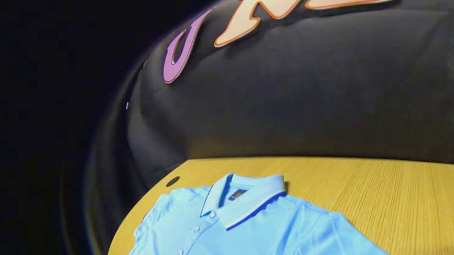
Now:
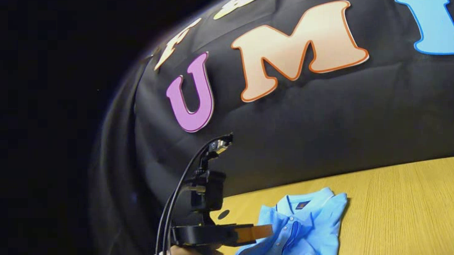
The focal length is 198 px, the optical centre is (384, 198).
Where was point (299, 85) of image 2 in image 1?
[285, 24]
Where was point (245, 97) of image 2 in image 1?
[218, 41]
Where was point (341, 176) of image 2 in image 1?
[312, 164]
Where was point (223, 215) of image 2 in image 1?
[172, 182]
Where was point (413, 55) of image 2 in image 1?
out of view
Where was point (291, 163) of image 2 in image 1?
[251, 133]
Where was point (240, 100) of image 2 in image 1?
[213, 45]
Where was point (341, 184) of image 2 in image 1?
[304, 176]
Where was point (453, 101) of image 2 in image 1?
out of view
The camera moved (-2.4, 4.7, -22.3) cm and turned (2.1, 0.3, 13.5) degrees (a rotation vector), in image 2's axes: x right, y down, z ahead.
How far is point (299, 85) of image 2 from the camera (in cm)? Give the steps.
Same point in image 1: (285, 24)
Lens distortion: too large to triangulate
Estimated depth ~ 39.9 cm
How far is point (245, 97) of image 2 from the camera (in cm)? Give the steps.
Same point in image 1: (218, 41)
Lens distortion: too large to triangulate
Estimated depth ~ 37.8 cm
